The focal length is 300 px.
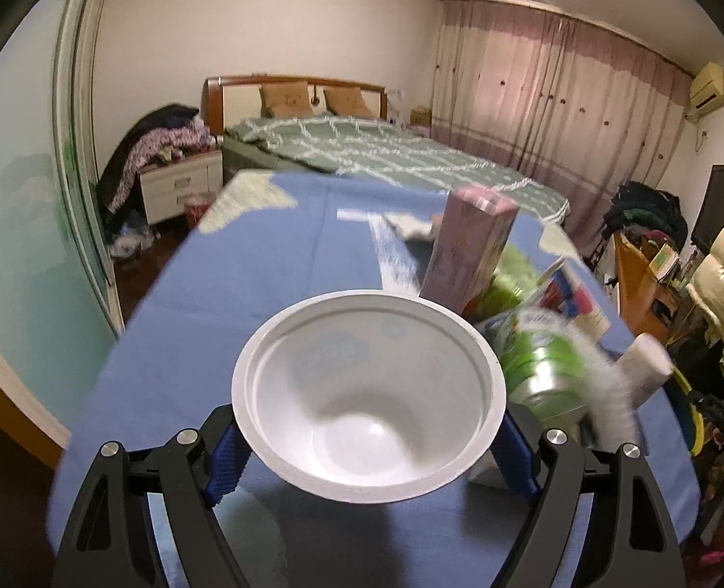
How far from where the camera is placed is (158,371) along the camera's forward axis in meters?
0.180

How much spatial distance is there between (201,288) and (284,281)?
0.083m

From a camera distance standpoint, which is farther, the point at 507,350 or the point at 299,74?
the point at 299,74

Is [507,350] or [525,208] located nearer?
[507,350]

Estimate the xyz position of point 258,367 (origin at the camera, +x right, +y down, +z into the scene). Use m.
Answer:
(-0.039, 0.027, 0.105)

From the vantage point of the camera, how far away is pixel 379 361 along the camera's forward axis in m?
0.124

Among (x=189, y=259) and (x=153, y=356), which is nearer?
(x=153, y=356)

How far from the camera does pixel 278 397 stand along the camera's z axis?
108 mm

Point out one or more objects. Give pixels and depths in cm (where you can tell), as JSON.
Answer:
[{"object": "blue cloth", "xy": [254, 272], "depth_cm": 28.6}, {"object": "white plastic bowl", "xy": [370, 398], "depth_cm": 12.5}, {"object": "pink carton", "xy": [466, 248], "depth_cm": 19.9}, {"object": "green can", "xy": [543, 369], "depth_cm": 13.1}, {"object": "white paper tube", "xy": [647, 362]}]

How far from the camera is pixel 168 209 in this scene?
5.245 feet

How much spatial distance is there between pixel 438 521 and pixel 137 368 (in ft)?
0.772

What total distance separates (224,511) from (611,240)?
2.429 meters

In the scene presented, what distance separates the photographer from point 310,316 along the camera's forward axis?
4.72 inches

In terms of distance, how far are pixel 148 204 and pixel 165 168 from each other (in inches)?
9.95

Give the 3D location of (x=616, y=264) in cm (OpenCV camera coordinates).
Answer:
(140.8, -17.5, 119.1)

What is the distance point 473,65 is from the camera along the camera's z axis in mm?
2476

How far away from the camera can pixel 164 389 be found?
0.555 feet

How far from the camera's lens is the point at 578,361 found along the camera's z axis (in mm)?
128
